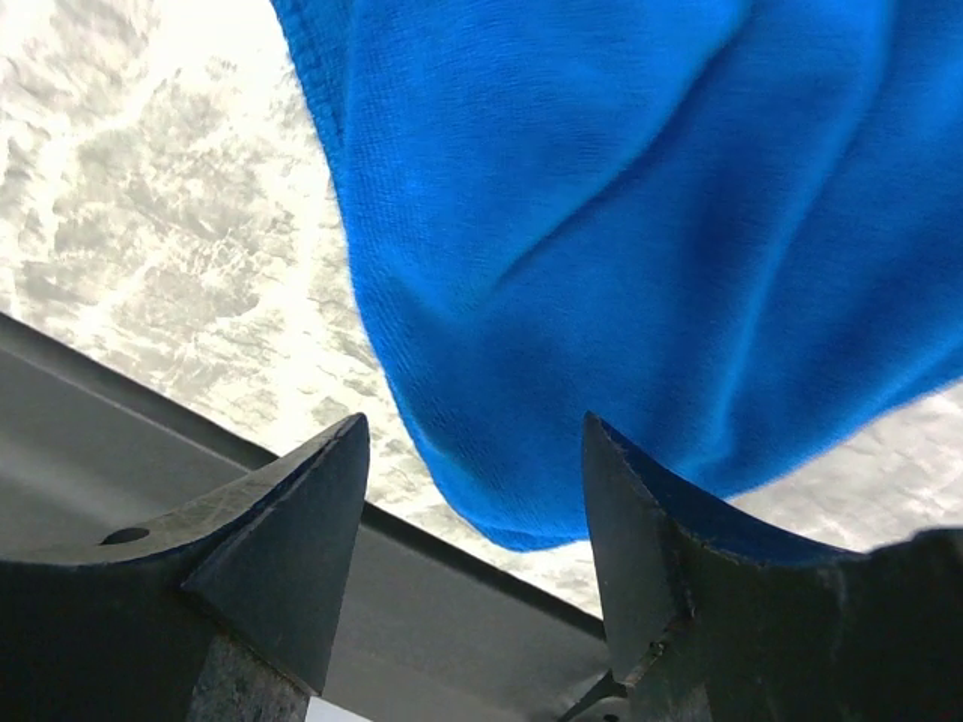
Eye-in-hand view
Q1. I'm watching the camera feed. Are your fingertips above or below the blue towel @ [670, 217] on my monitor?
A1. below

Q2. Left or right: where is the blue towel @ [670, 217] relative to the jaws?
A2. right

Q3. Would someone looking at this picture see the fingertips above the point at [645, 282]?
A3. no

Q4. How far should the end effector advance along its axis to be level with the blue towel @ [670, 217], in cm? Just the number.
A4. 3.0

